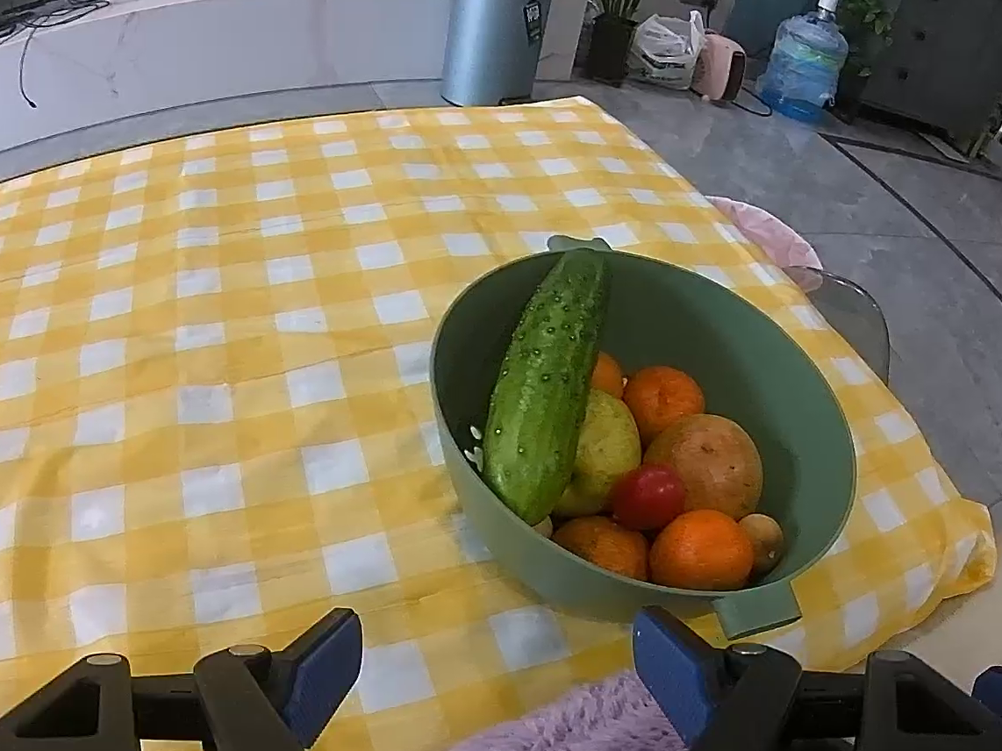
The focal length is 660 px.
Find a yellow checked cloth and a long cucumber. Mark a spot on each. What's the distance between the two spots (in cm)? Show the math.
Yellow checked cloth: at (144, 371), depth ≈ 33.7 cm
Long cucumber: at (547, 397), depth ≈ 23.0 cm
Gap in the image plane ≈ 22.3 cm
Depth gap = 33.7 − 23.0 = 10.7 cm
Total distance = √(gap in the image plane² + depth gap²) = √(22.3² + 10.7²) = 24.7 cm
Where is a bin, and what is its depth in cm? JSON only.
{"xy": [499, 42], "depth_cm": 137.7}
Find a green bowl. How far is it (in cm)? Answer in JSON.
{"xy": [819, 406], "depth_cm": 27.2}
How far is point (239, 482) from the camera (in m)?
0.304
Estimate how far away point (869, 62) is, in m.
1.952
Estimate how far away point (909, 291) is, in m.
1.372
